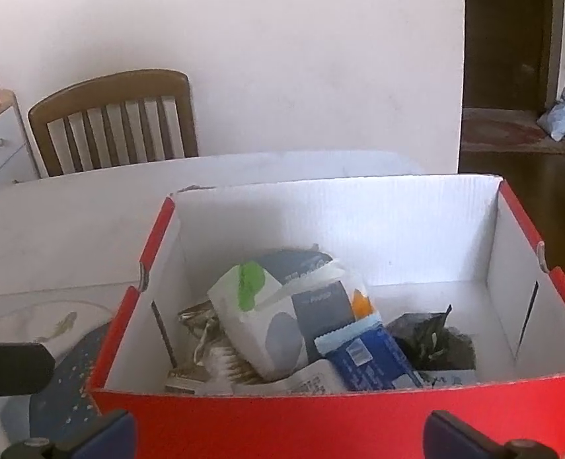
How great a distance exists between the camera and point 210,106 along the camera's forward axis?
1.230 meters

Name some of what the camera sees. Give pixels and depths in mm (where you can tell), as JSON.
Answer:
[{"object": "patterned blue-and-white mat", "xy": [62, 372]}, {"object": "crumpled black wrapper", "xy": [432, 339], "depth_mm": 301}, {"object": "white table", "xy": [29, 240], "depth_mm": 555}, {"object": "blue packet", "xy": [369, 359], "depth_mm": 282}, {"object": "red shoebox", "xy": [346, 432], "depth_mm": 215}]

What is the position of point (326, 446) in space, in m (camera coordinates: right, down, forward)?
(0.022, 0.105, 0.225)

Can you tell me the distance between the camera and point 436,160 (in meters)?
1.326

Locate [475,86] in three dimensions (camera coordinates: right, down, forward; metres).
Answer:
(1.007, -0.790, 2.436)

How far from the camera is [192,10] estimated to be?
43.04 inches

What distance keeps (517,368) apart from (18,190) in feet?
2.310

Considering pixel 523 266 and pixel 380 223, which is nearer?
pixel 523 266

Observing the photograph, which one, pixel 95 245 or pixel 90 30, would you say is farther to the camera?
pixel 90 30

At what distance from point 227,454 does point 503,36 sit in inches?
102.45

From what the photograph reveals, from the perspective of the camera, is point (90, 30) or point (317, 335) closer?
point (317, 335)

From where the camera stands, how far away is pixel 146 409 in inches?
8.48

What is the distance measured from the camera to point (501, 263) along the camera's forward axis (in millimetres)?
366

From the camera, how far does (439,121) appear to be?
1262mm

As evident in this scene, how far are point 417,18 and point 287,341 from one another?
1059 mm

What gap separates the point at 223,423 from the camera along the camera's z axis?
0.217 meters

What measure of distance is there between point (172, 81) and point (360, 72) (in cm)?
45.3

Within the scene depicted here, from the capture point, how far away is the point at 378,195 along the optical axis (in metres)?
0.373
